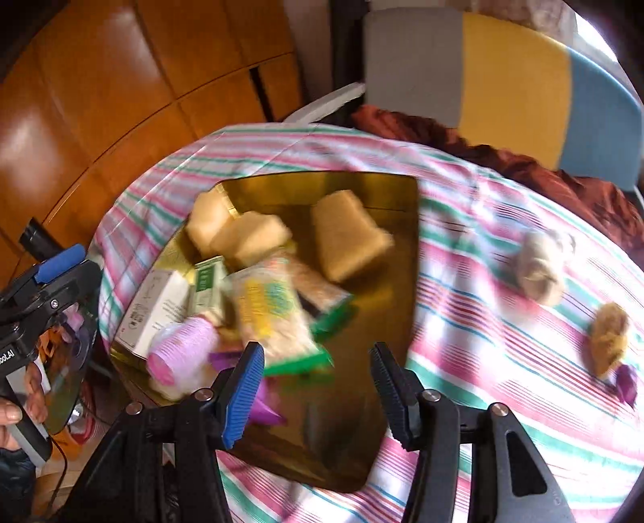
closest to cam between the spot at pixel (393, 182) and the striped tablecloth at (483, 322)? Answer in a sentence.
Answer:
The nearer to the camera, of the spot at pixel (393, 182) and the striped tablecloth at (483, 322), is the striped tablecloth at (483, 322).
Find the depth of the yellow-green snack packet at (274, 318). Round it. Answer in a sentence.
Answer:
Looking through the camera, the yellow-green snack packet at (274, 318) is about 7 inches away.
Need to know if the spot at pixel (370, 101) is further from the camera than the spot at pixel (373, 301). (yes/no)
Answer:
Yes
